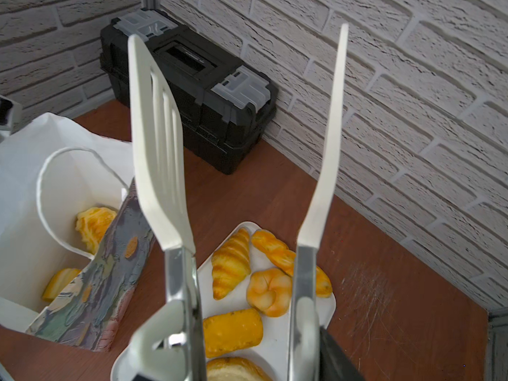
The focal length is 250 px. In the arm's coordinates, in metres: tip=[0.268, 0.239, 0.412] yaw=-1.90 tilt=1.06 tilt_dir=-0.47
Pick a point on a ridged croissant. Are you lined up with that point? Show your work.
Ridged croissant: at (230, 257)
Spot straight below the gripper: (192, 368)
Error right in the picture ≈ 0.047 m
Error up in the picture ≈ 0.174 m
Picture right, in the arm's axes = (cos(yaw), sin(yaw)) = (cos(-1.90), sin(-1.90)) = (-0.323, -0.946)
Picture up, in the arm's axes = (-sin(yaw), cos(yaw)) = (0.946, -0.323)
Move = error right × picture right + error up × picture up = 0.047 × (-0.323, -0.946) + 0.174 × (0.946, -0.323) = (0.149, -0.101) m
Target = tip + move = (0.268, 0.239) + (0.149, -0.101) = (0.417, 0.138) m
Distance to move = √(0.149² + (-0.101)²) = 0.180 m
Lined up (within 0.02 m)? 0.180 ≥ 0.02, so no
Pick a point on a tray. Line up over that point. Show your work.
Tray: at (269, 354)
Spot straight below the gripper: (192, 368)
Error right in the picture ≈ 0.138 m
Error up in the picture ≈ 0.023 m
Picture right, in the arm's axes = (cos(yaw), sin(yaw)) = (cos(-1.90), sin(-1.90)) = (-0.323, -0.946)
Picture up, in the arm's axes = (-sin(yaw), cos(yaw)) = (0.946, -0.323)
Move = error right × picture right + error up × picture up = 0.138 × (-0.323, -0.946) + 0.023 × (0.946, -0.323) = (-0.023, -0.138) m
Target = tip + move = (0.268, 0.239) + (-0.023, -0.138) = (0.245, 0.101) m
Distance to move = √((-0.023)² + (-0.138)²) = 0.140 m
Lined up to begin with (within 0.02 m)? 0.140 ≥ 0.02, so no
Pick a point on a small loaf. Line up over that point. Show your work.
Small loaf: at (233, 331)
Spot straight below the gripper: (192, 368)
Error right in the picture ≈ 0.059 m
Error up in the picture ≈ 0.051 m
Picture right, in the arm's axes = (cos(yaw), sin(yaw)) = (cos(-1.90), sin(-1.90)) = (-0.323, -0.946)
Picture up, in the arm's axes = (-sin(yaw), cos(yaw)) = (0.946, -0.323)
Move = error right × picture right + error up × picture up = 0.059 × (-0.323, -0.946) + 0.051 × (0.946, -0.323) = (0.029, -0.072) m
Target = tip + move = (0.268, 0.239) + (0.029, -0.072) = (0.297, 0.167) m
Distance to move = √(0.029² + (-0.072)²) = 0.078 m
Lined up to begin with (within 0.02 m)? 0.078 ≥ 0.02, so no
